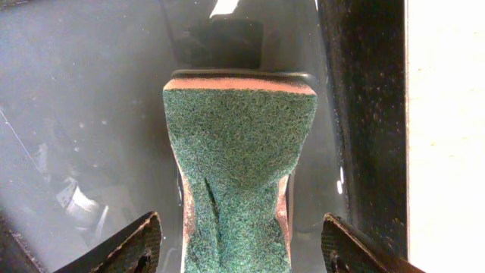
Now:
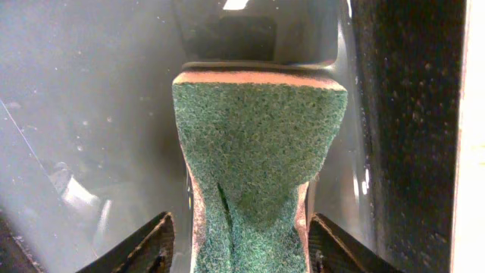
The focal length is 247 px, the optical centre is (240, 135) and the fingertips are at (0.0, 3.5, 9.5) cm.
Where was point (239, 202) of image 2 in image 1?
[224, 194]
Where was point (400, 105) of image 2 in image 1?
[364, 107]
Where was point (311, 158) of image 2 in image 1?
[287, 154]
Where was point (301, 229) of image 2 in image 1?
[282, 219]
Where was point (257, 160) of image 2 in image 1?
[238, 156]
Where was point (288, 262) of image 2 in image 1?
[270, 248]
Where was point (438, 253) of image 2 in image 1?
[398, 236]
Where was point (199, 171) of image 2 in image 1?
[188, 167]
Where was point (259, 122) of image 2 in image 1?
[240, 123]
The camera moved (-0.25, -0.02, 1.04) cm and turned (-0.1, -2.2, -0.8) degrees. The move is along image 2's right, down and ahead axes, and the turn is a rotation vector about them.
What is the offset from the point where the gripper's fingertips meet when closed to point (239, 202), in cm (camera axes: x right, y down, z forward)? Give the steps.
Match in image 1: (224, 194)
Lens distortion: small
With the camera's turn undone = (224, 194) rotated by (0.1, 2.2, 0.8) degrees = (233, 193)
Shift in y = 193 - 202 = -9 px, too small to triangulate
Depth: about 8.5 cm
Right of the camera = (x - centre x) * depth / focal length = (239 - 240) * 8.5 / 247 = 0.0 cm
Down from the camera = (y - centre y) * depth / focal length = (202 - 135) * 8.5 / 247 = 2.3 cm
Offset = (right, down, depth) - fingertips = (0.0, 2.3, 8.5) - (0.0, 3.5, 9.5) = (0.0, -1.2, -1.0) cm
Is that point where the fingertips would close? maybe
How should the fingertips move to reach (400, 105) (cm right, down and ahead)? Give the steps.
Match in image 1: (364, 107)
Lens distortion: small, but the shift is too small to rely on once the turn is undone
Depth: about 8.2 cm
Right of the camera = (x - centre x) * depth / focal length = (400 - 240) * 8.2 / 247 = 5.3 cm
Down from the camera = (y - centre y) * depth / focal length = (105 - 135) * 8.2 / 247 = -1.0 cm
Offset = (right, down, depth) - fingertips = (5.3, -1.0, 8.2) - (0.0, 3.5, 9.5) = (5.3, -4.5, -1.3) cm
Is that point where the fingertips would close? no
